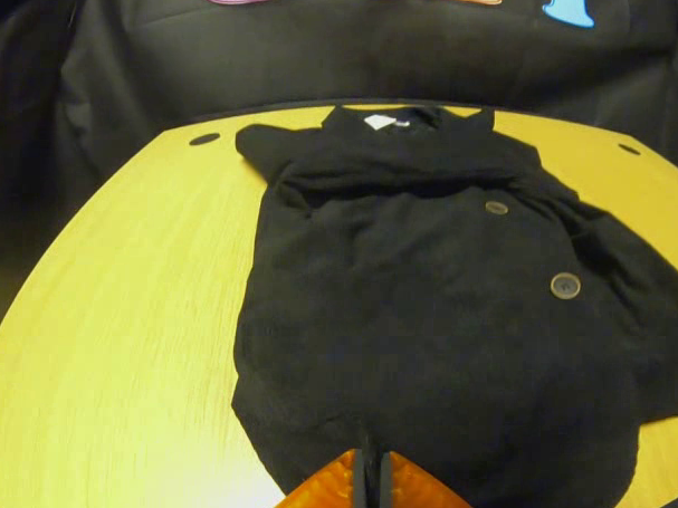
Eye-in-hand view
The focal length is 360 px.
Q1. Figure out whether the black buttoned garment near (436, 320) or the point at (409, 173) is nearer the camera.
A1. The black buttoned garment near (436, 320) is in front.

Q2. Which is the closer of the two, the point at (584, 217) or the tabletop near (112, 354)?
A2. The closer one is the tabletop near (112, 354).

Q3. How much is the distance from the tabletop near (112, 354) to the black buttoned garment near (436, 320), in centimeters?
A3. I get 20.7 centimeters.

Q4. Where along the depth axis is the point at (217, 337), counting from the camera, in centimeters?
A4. Estimated at 19.9 centimeters.

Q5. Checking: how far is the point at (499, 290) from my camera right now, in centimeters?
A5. The point at (499, 290) sits about 19.4 centimeters away.

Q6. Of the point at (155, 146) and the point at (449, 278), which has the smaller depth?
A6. Looks like the point at (449, 278).

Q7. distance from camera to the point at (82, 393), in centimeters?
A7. Close to 16.6 centimeters.

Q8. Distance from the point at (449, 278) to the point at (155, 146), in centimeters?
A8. Best guess: 55.4 centimeters.

